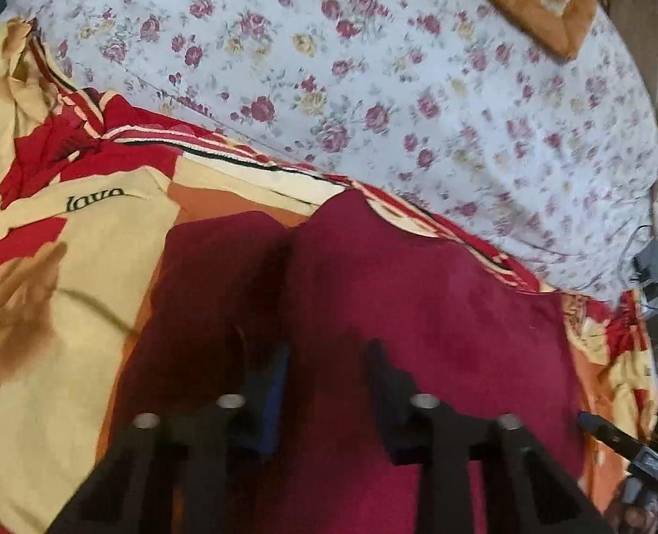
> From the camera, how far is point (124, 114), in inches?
8.1in
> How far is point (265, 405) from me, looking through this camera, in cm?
7.7cm
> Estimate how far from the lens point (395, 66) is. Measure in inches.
9.3in
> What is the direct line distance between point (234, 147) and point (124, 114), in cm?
13.0cm
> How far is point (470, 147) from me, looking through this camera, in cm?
27.6cm
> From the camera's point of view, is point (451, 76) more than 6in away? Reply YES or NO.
YES
